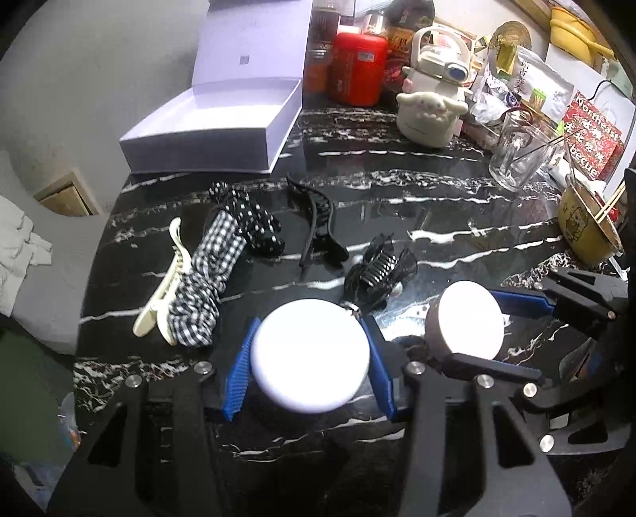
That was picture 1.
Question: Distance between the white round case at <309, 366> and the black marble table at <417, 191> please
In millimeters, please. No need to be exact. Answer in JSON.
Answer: {"estimate_mm": 246}

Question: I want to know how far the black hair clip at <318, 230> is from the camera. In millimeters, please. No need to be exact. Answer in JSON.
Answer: {"estimate_mm": 192}

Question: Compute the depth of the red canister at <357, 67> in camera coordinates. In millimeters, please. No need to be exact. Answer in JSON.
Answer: {"estimate_mm": 347}

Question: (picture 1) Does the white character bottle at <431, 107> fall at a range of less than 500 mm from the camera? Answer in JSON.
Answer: {"estimate": true}

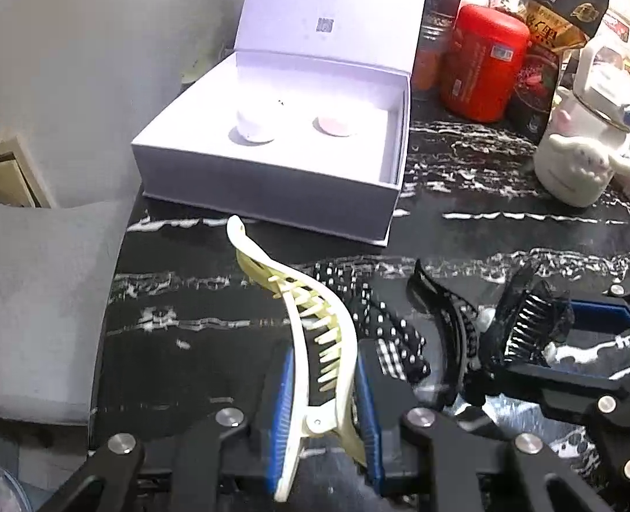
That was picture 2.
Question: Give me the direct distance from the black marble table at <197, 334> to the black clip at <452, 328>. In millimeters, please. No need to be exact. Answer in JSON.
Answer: {"estimate_mm": 177}

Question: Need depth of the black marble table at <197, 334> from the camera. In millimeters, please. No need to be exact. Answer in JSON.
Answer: {"estimate_mm": 228}

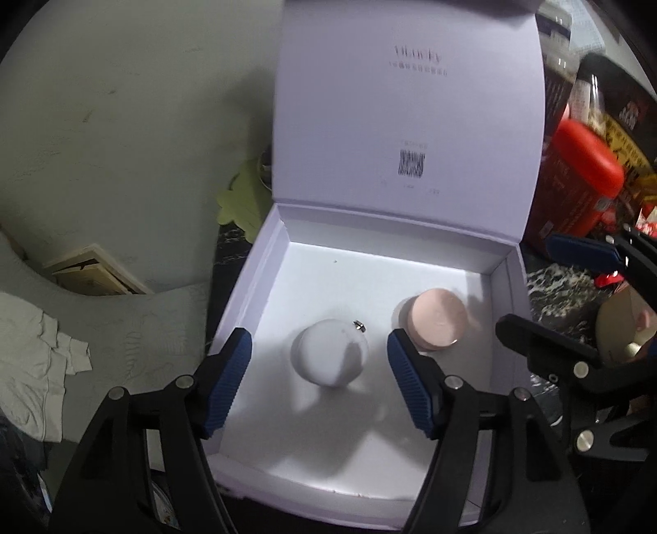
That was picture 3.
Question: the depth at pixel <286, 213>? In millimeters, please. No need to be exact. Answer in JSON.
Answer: {"estimate_mm": 225}

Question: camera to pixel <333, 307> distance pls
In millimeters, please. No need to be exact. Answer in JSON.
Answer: {"estimate_mm": 221}

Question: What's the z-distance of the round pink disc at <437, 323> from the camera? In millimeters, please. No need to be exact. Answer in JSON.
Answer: {"estimate_mm": 181}

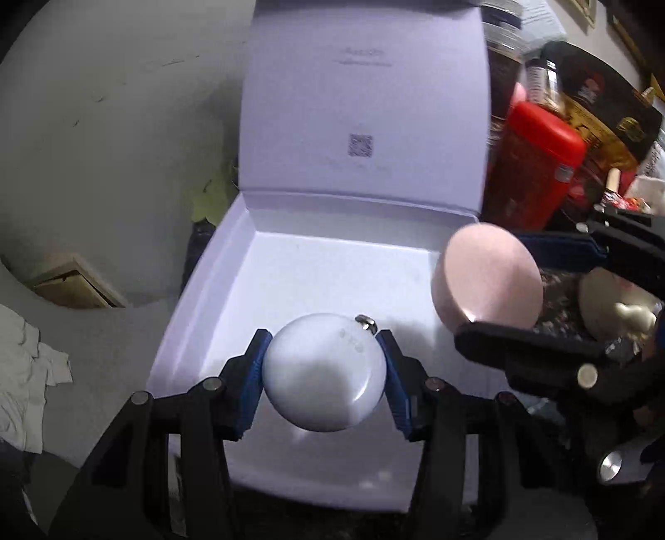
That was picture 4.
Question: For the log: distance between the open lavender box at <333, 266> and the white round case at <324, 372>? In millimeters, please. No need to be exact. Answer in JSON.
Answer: {"estimate_mm": 160}

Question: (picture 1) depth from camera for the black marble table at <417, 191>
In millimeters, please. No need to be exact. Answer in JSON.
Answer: {"estimate_mm": 261}

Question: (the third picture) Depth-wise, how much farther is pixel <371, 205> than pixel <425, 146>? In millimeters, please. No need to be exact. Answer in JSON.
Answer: {"estimate_mm": 33}

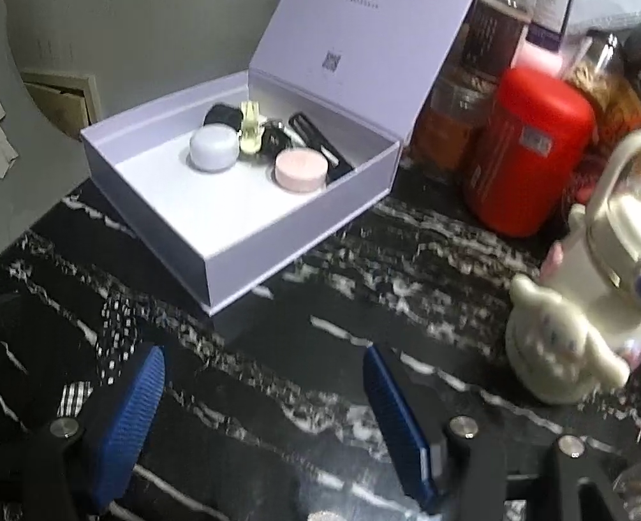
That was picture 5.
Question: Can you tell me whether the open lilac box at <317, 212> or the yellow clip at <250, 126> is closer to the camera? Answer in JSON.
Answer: {"estimate": "open lilac box"}

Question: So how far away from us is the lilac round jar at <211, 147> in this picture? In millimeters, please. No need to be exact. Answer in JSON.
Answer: {"estimate_mm": 360}

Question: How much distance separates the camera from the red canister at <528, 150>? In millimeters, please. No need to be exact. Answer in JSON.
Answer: {"estimate_mm": 307}

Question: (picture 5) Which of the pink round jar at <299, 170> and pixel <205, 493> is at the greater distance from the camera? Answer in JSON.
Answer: {"estimate": "pink round jar at <299, 170>"}

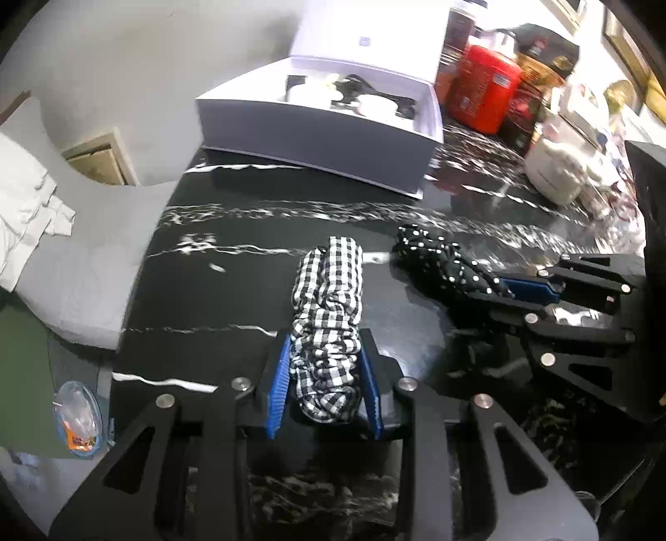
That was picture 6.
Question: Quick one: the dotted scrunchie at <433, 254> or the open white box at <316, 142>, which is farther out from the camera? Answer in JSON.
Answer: {"estimate": "open white box"}

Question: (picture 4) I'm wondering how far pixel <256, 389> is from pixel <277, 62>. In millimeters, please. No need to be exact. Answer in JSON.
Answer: {"estimate_mm": 251}

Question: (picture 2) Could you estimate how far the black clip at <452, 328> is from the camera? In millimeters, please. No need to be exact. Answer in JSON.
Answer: {"estimate_mm": 235}

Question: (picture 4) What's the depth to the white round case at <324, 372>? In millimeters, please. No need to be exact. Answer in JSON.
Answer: {"estimate_mm": 86}

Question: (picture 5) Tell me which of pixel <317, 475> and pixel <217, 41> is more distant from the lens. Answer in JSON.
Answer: {"estimate": "pixel <217, 41>"}

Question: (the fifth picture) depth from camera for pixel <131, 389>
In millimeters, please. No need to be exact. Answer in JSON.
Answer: {"estimate_mm": 87}

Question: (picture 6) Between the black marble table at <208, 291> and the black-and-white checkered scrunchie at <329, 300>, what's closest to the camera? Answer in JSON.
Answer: {"estimate": "black-and-white checkered scrunchie"}

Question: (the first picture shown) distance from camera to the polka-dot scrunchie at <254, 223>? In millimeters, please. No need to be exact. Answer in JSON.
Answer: {"estimate_mm": 191}

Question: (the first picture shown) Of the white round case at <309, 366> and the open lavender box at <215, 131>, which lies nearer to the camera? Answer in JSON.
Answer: {"estimate": "white round case"}

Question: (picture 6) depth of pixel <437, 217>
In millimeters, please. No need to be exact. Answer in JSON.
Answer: {"estimate_mm": 199}

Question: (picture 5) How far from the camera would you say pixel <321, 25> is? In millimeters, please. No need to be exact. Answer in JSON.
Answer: {"estimate_mm": 384}

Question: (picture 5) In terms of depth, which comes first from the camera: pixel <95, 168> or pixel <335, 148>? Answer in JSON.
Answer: {"estimate": "pixel <95, 168>"}

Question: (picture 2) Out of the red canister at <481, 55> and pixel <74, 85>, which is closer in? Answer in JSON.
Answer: {"estimate": "red canister at <481, 55>"}

